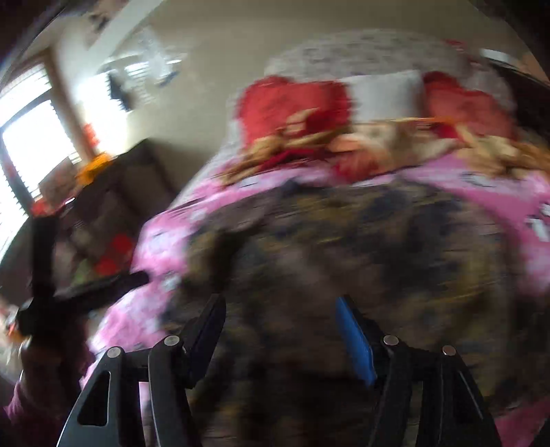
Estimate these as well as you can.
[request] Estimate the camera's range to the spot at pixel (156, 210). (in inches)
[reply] 74 inches
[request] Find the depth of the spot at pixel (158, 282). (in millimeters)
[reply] 310 millimeters
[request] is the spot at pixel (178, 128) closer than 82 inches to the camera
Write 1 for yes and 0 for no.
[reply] 1
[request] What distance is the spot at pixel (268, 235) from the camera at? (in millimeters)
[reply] 249 millimeters
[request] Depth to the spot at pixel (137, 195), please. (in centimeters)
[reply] 177 centimeters
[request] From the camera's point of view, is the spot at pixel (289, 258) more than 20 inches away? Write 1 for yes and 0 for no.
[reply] 0
